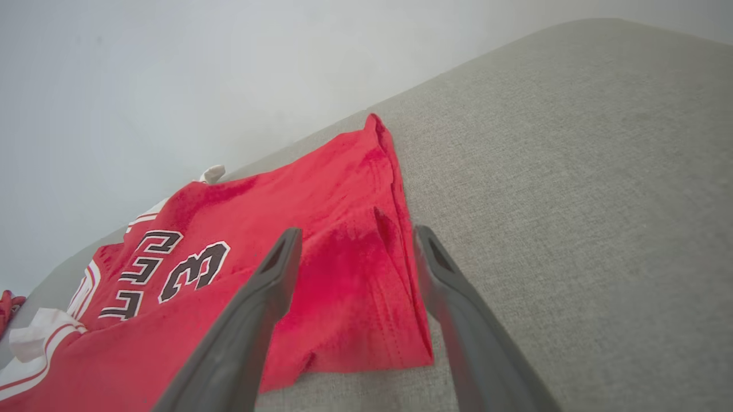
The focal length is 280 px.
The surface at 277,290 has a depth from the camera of 3.3 in.
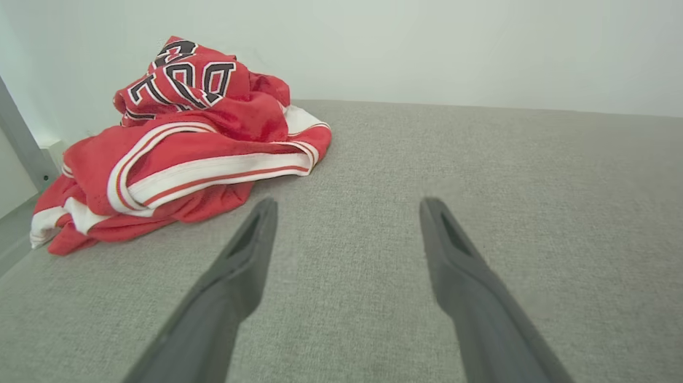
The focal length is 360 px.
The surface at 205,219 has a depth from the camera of 11.1 in.
